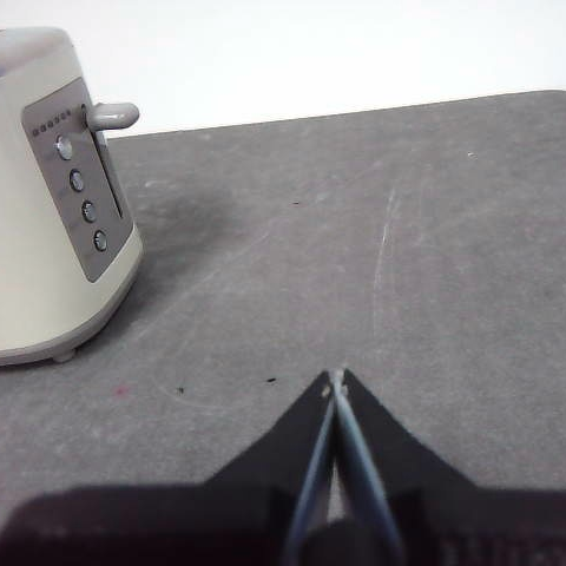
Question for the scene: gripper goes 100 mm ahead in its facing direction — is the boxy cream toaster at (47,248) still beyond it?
yes

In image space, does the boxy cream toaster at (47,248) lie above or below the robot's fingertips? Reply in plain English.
The boxy cream toaster at (47,248) appears above the robot's fingertips in the picture.

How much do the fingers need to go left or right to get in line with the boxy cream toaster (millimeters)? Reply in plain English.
Probably 165 mm left.

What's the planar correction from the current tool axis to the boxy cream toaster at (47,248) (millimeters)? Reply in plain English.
Move the gripper 165 mm left and 20 mm down.

